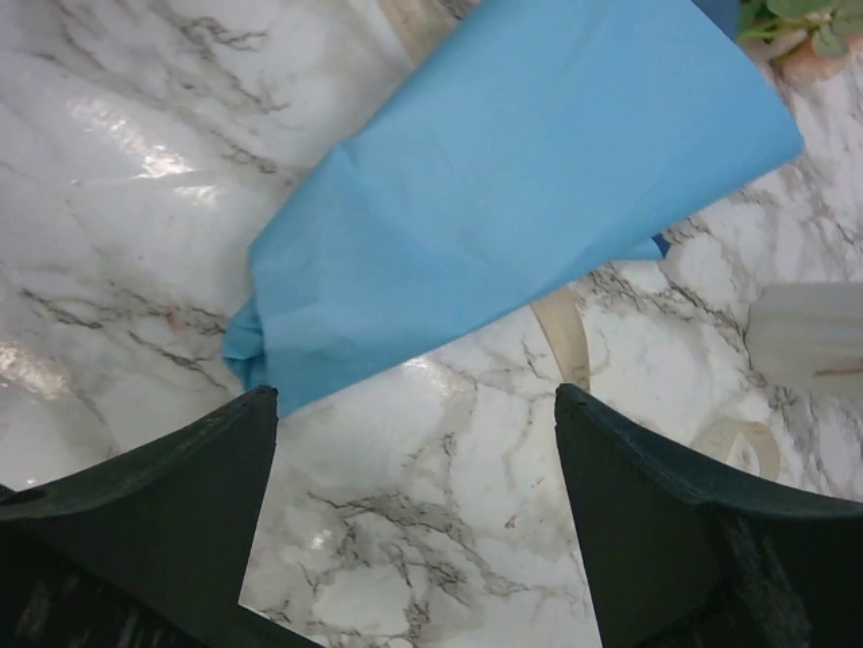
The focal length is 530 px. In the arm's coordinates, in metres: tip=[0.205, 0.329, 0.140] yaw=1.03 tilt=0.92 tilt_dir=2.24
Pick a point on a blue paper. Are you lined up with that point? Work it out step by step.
Blue paper: pixel (568, 127)
Spot straight below the gripper: (336, 367)
Gap right in the picture ≈ 0.108 m
Gap up in the picture ≈ 0.109 m
Picture right, in the arm's axes = (cos(yaw), sin(yaw)) = (cos(1.03), sin(1.03)) = (0.515, 0.857)
Picture up, in the arm's axes = (-sin(yaw), cos(yaw)) = (-0.857, 0.515)
Move = gap right × picture right + gap up × picture up = 0.108 × (0.515, 0.857) + 0.109 × (-0.857, 0.515) = (-0.038, 0.149) m
Goal = tip + move = (0.205, 0.329) + (-0.038, 0.149) = (0.167, 0.478) m
Distance to move = √((-0.038)² + 0.149²) = 0.154 m
Lined up (within 0.02 m)? 0.154 ≥ 0.02, so no
